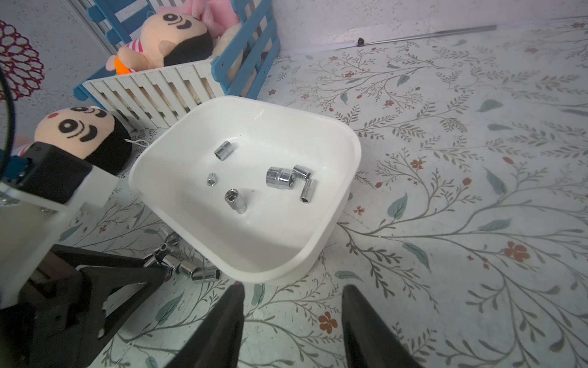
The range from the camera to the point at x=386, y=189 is twenty-three centimetres.
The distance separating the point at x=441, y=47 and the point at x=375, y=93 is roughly sixteen centimetres.
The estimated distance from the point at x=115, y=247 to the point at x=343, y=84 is forty-one centimetres.
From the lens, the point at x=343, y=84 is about thirty-seven centimetres away.
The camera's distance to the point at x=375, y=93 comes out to thirty-three centimetres.
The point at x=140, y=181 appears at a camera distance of twenty-five centimetres.
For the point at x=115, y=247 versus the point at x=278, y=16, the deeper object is the point at x=278, y=16.
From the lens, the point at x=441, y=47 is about thirty-six centimetres away.
